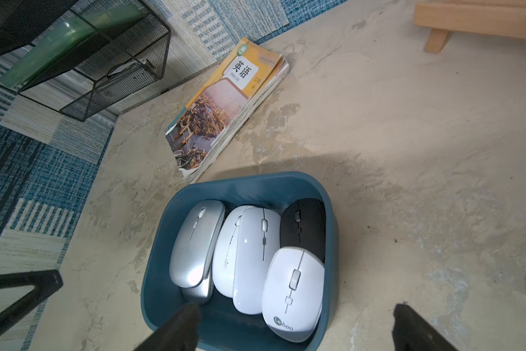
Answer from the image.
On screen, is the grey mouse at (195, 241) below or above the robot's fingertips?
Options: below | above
above
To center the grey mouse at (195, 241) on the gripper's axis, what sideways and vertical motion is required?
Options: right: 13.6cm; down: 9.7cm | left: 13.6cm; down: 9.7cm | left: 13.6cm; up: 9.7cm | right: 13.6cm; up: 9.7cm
left: 13.6cm; down: 9.7cm
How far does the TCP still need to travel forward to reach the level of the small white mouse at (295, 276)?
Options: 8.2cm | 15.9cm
8.2cm
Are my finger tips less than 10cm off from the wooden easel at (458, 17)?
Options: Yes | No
No
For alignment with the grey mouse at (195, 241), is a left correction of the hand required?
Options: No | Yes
Yes
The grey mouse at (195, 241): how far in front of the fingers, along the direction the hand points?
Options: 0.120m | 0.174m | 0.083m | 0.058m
0.174m
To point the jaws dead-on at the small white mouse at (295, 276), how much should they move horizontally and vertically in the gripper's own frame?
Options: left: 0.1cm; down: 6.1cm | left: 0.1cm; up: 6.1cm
left: 0.1cm; down: 6.1cm
